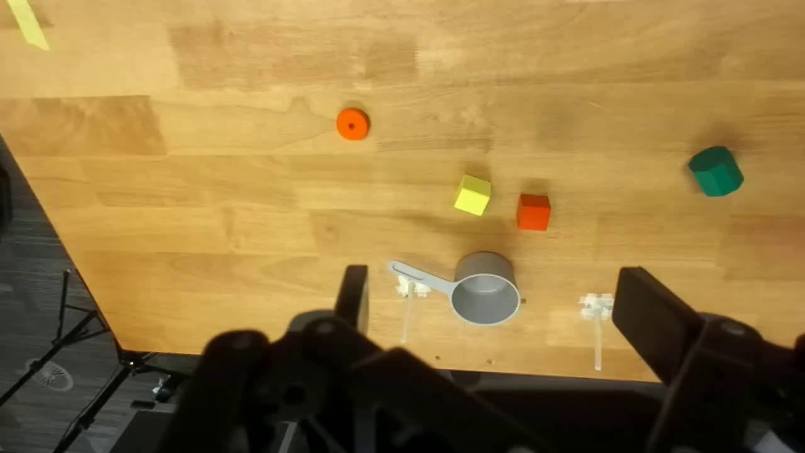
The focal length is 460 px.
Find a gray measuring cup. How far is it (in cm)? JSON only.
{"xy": [486, 296], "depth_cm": 62.3}
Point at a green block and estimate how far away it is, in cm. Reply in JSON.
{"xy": [716, 171], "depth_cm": 46.8}
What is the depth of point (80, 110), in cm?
56.2
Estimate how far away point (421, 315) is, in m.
0.680
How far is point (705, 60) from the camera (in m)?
0.448
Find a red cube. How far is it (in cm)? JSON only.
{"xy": [533, 213], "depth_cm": 52.9}
